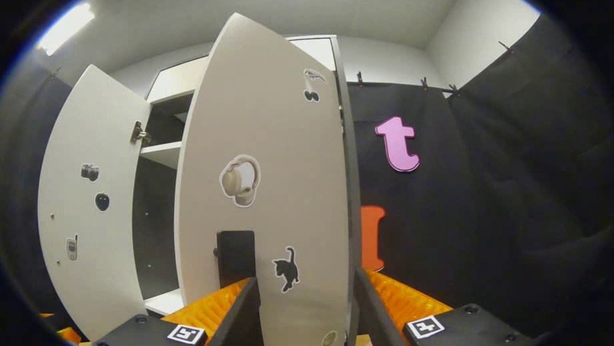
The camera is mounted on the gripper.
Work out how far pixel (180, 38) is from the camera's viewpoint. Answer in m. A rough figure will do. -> 1.22
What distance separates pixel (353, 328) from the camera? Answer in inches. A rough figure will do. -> 11
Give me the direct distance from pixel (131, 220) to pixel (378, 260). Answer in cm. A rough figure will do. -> 85
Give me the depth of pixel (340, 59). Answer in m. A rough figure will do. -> 0.41
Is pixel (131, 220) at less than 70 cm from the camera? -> Yes.
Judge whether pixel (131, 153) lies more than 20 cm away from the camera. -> Yes.
